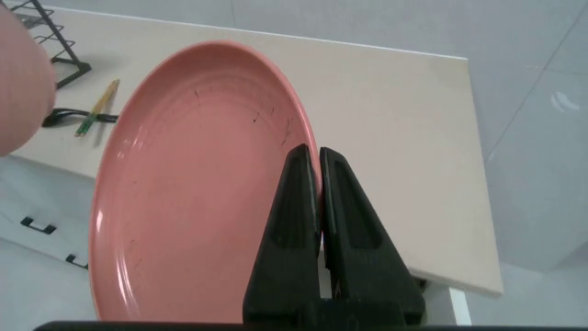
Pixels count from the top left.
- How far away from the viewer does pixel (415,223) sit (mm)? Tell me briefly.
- From where the picture was taken, pixel (415,223) is about 441 mm away.
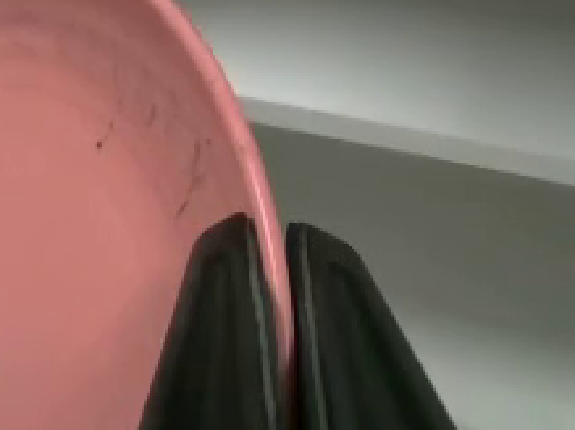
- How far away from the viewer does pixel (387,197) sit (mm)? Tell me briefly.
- From where the picture was taken, pixel (387,197) is about 757 mm away.
